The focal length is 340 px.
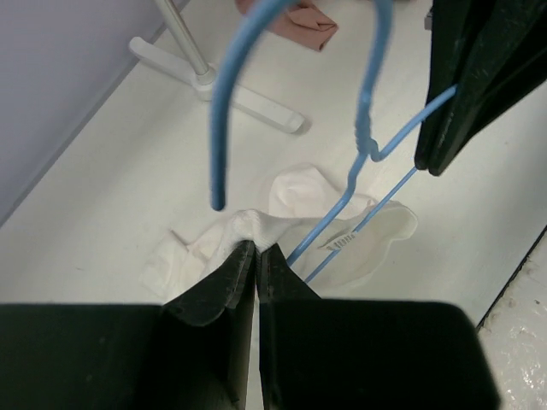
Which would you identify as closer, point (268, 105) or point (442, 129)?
point (442, 129)

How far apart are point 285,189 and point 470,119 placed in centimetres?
35.3

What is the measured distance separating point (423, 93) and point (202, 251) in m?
0.41

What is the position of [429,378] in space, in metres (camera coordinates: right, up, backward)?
(0.014, -0.015, -0.030)

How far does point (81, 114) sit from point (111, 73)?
0.09 m

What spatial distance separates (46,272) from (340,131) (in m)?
0.54

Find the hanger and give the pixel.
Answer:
(218, 145)

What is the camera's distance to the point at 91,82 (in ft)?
1.99

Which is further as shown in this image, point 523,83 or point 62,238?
point 62,238

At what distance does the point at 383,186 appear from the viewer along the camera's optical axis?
1.549ft

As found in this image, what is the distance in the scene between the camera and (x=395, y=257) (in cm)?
44.5

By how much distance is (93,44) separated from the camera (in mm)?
572

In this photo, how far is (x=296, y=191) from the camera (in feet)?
1.63

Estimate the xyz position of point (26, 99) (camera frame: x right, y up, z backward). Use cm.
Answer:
(-39.7, 18.1, -53.9)

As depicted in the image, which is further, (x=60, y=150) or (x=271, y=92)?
(x=60, y=150)

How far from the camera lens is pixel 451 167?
1.502 ft

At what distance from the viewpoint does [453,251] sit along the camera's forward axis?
43.2cm

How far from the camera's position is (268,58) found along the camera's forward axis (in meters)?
0.57
